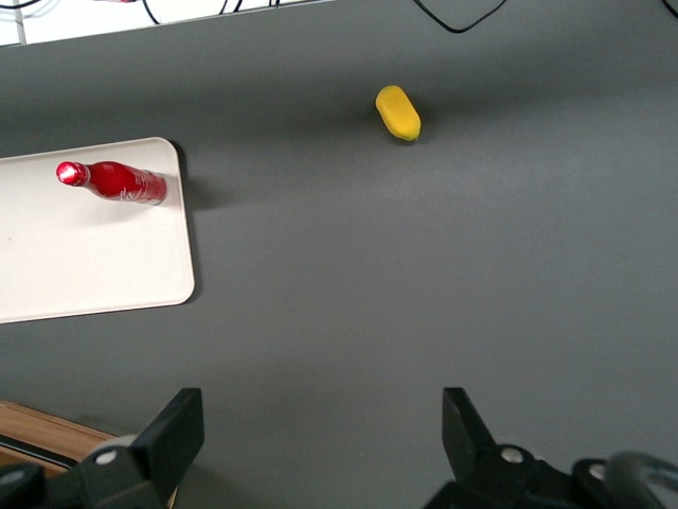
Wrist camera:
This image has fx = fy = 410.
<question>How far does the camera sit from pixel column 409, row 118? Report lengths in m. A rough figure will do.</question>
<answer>Approx. 0.58 meters</answer>
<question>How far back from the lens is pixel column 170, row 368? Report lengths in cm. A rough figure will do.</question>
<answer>Approx. 67 centimeters</answer>
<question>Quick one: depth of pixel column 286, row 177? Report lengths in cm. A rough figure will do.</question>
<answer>Approx. 64 centimeters</answer>
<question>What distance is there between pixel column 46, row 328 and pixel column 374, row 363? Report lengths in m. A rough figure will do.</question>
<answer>Approx. 0.55 meters</answer>
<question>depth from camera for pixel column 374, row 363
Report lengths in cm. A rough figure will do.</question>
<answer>Approx. 65 centimeters</answer>
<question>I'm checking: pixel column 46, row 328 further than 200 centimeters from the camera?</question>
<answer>No</answer>
